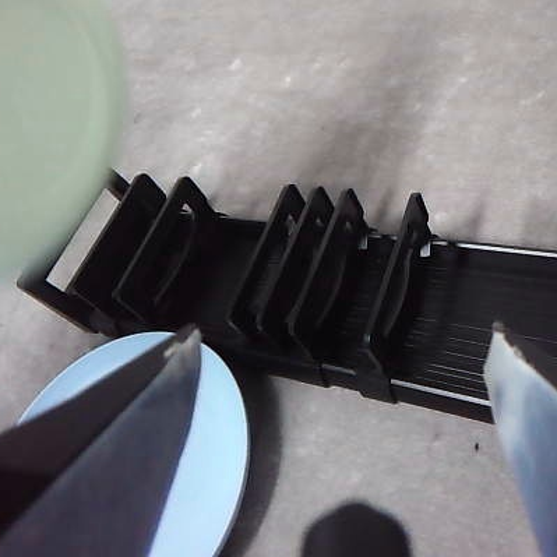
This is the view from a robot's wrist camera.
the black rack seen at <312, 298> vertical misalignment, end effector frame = Down: 4.3 in.
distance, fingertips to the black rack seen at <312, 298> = 9.7 in.
